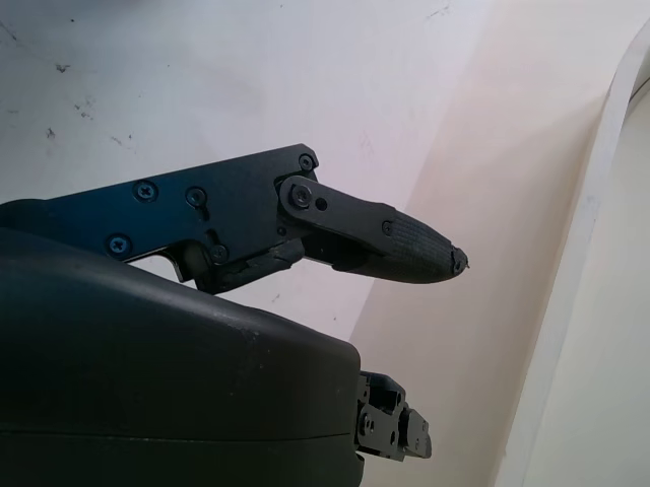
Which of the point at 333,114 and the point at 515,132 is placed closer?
the point at 333,114

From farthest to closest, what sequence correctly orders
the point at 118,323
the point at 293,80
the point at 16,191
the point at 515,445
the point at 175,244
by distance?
the point at 515,445 → the point at 293,80 → the point at 16,191 → the point at 175,244 → the point at 118,323

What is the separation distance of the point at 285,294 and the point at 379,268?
0.307m

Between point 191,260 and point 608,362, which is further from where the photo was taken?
point 608,362

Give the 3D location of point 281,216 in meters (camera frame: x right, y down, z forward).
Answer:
(-0.011, -0.006, 0.087)

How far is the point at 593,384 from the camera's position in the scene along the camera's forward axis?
57.5cm

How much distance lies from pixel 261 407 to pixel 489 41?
0.733 meters

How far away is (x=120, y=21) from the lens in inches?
8.03

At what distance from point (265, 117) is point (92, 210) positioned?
253 millimetres

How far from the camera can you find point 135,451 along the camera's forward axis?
5.4cm

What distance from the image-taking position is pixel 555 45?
0.638m

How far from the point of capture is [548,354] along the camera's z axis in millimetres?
570

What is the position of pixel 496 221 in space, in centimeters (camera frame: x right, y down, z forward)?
(25.2, -3.5, 61.6)

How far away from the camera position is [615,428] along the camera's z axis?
0.567 meters

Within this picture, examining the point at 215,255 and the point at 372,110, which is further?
the point at 372,110

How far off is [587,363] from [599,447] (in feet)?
0.388

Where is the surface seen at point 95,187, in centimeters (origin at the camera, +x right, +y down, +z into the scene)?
(-12.5, -3.0, 20.8)

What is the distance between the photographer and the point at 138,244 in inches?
2.76

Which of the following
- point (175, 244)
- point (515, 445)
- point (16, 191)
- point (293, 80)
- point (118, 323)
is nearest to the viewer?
point (118, 323)

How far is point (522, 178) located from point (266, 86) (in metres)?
0.474

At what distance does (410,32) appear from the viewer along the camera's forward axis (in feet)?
1.537

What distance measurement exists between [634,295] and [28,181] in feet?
2.352

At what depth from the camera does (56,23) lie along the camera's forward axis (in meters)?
0.182
